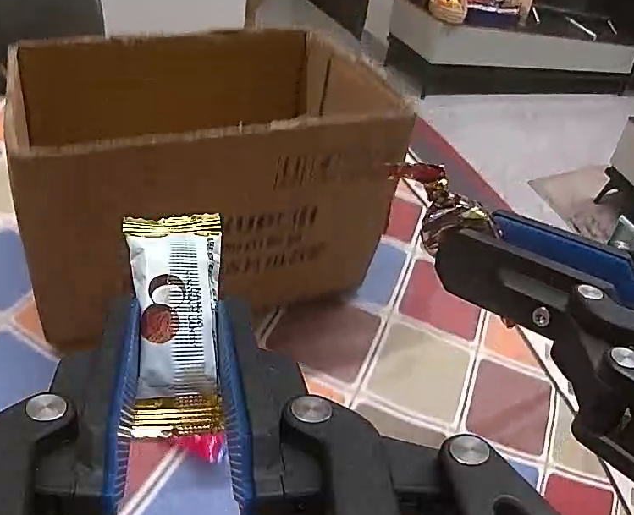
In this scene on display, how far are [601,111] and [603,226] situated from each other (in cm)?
133.6

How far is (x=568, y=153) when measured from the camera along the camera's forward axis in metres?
2.258

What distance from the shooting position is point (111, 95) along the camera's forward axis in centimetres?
34.2

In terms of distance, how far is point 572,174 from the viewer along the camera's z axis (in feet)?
6.952

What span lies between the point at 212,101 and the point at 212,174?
6.05 inches

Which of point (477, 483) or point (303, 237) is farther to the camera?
point (303, 237)

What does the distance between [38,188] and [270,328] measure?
0.625ft

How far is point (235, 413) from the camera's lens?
0.285ft

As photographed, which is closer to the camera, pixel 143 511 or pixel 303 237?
pixel 143 511

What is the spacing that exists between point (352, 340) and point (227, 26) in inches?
47.75

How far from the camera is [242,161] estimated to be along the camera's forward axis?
0.849ft

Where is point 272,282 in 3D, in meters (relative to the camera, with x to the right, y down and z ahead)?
(-0.029, 0.017, 0.343)

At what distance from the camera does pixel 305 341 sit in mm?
358

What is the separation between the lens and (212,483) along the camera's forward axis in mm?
273

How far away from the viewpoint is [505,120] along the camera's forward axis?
7.732 ft

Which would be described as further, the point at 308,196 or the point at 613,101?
the point at 613,101

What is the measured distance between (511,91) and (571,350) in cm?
280.2

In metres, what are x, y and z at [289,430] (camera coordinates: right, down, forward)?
(-0.003, 0.028, 0.082)

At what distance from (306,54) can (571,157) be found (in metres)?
2.239

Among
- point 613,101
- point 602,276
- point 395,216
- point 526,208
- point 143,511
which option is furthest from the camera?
point 613,101

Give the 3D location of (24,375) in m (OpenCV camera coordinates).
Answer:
(-0.178, 0.080, 0.285)

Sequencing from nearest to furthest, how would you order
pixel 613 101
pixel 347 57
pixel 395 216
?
pixel 347 57
pixel 395 216
pixel 613 101

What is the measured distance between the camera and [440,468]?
0.078 metres
